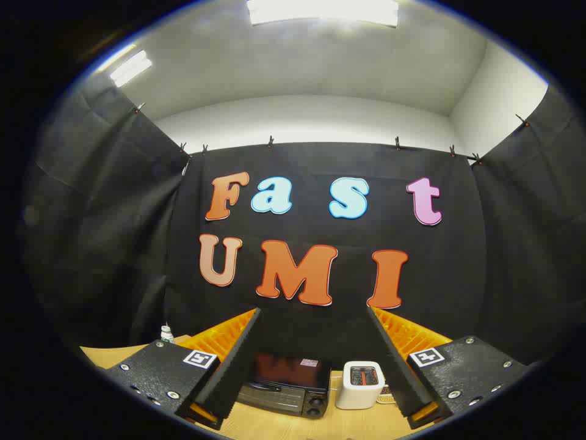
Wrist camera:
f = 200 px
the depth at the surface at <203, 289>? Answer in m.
0.920 metres.
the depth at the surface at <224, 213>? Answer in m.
1.038 metres.
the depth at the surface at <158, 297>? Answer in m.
0.915 metres.
